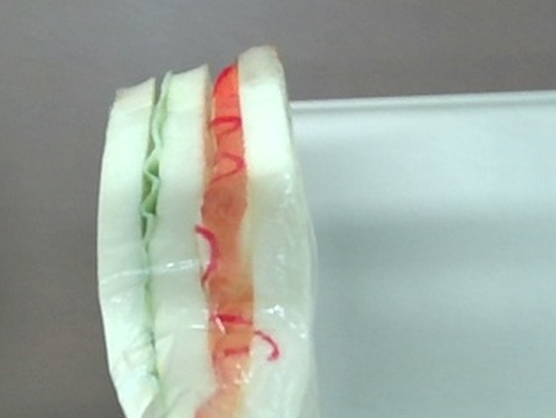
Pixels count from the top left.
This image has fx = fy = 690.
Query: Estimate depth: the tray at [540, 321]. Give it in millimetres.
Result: 372
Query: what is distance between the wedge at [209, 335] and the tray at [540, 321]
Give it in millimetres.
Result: 285
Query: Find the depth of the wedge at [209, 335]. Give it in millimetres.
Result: 137
